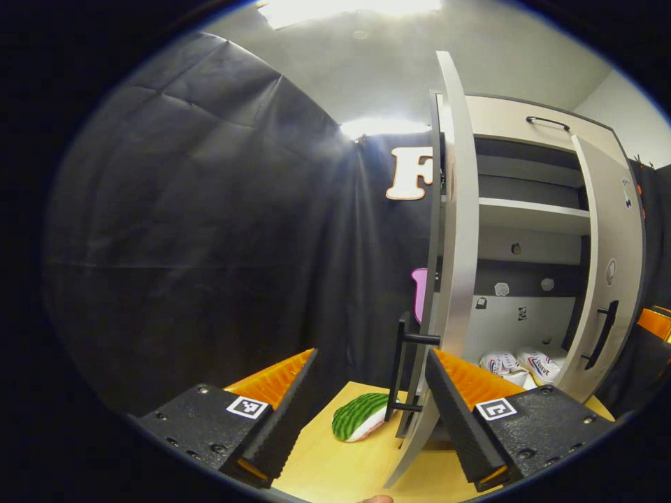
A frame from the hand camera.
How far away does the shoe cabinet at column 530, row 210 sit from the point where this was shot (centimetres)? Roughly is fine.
29
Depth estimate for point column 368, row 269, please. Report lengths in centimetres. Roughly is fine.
101
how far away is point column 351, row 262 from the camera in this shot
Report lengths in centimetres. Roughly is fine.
104
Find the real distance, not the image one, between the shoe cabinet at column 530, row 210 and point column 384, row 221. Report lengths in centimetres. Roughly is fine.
71
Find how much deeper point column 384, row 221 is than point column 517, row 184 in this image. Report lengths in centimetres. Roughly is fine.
52
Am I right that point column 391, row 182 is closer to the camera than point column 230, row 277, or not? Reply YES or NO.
NO
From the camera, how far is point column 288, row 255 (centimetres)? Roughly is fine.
68
